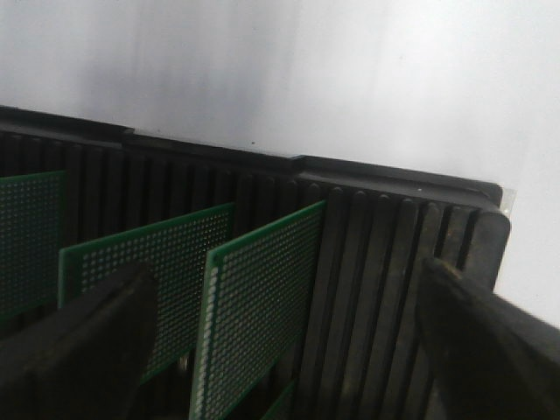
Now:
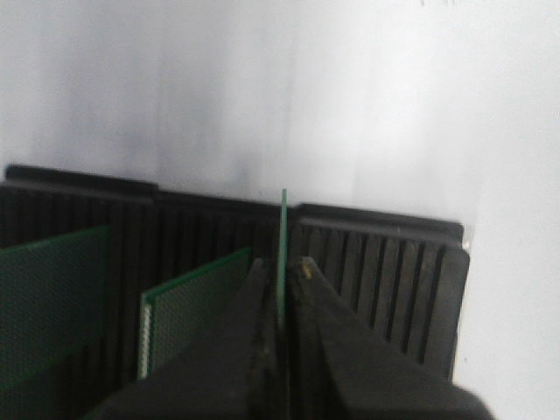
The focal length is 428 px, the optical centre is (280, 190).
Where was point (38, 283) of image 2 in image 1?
out of view
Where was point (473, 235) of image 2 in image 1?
[515, 200]
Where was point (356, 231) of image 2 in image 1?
[365, 188]
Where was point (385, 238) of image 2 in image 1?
[401, 198]
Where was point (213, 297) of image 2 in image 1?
[177, 259]
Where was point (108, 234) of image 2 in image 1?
[63, 181]
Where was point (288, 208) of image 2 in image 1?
[284, 161]
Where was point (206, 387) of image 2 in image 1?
on the gripper
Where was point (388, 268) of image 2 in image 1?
[403, 233]
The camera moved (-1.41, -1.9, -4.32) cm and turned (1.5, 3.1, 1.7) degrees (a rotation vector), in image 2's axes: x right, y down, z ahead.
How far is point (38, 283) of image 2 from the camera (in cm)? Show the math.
Match in image 1: out of view, so can't triangulate
Depth by eye ≈ 19.2 cm
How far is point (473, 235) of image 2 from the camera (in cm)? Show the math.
Match in image 1: (515, 200)
Lens distortion: small
Corrected for the turn = (515, 200) rotated by (-1.5, -3.1, -1.7) degrees = (486, 204)
Disparity in y = 204 - 235 = -31 px
Pixels from centre = 204 - 190 = 14 px
Depth = (focal length × move down - pixels from centre × move ahead) / disparity = (428 × (-1.9) - 14 × (-4.32)) / (-31) = (-813.2 - (-60.48)) / (-31) = -752.72 / (-31) = 24.3 cm
